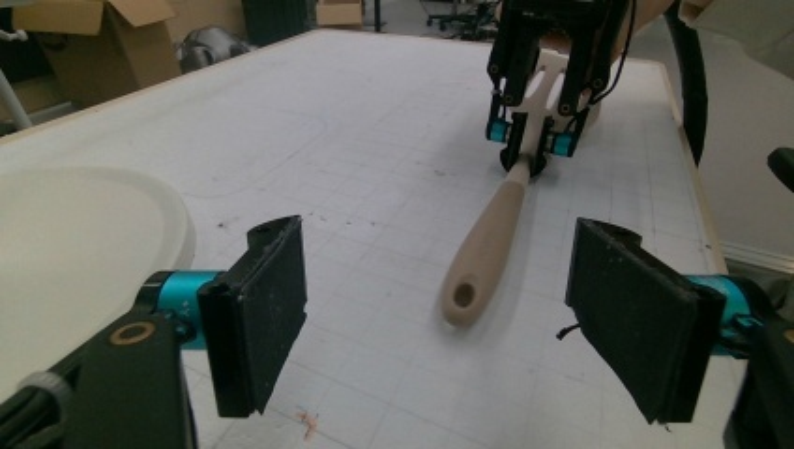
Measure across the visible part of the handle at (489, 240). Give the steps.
Actual span ≈ 2.1 cm
Edge pixels: (470, 230), (508, 250)
Span in the image = √((508 − 470)² + (250 − 230)²) = 43 px
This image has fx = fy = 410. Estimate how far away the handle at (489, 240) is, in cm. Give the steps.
Depth = focal length × actual span ÷ span in the image = 410 × 2.1 ÷ 43 = 20.0 cm
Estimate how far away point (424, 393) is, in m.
0.154
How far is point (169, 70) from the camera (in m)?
2.054
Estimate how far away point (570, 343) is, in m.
0.172
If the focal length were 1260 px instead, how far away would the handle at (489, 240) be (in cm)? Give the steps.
Depth = focal length × actual span ÷ span in the image = 1260 × 2.1 ÷ 43 = 61.5 cm
